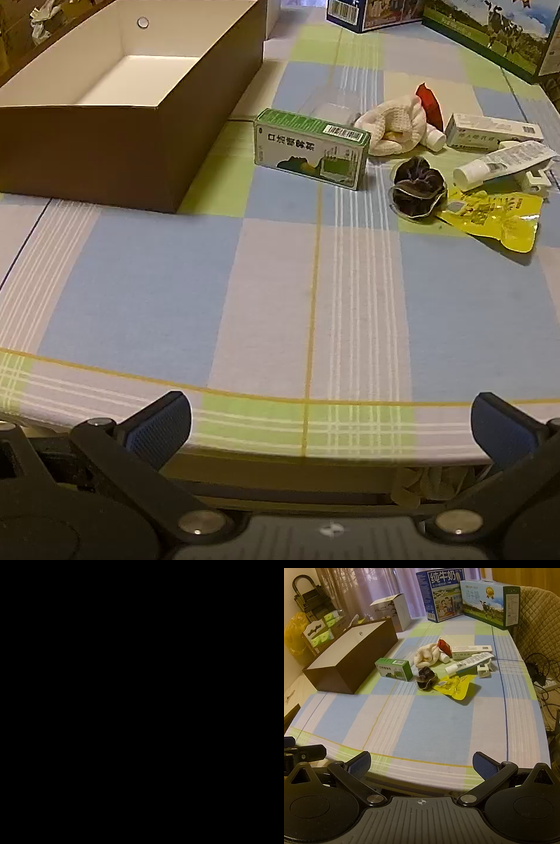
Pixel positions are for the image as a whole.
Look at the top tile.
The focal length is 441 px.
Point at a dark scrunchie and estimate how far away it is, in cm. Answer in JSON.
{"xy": [417, 187], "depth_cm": 39.7}
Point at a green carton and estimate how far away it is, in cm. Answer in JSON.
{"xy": [311, 149], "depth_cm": 40.9}
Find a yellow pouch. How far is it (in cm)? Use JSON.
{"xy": [496, 214], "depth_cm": 40.7}
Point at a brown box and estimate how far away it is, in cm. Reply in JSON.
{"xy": [119, 111], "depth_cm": 30.1}
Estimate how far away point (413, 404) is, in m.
0.299
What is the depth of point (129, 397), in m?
0.279
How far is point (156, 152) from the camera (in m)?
0.332
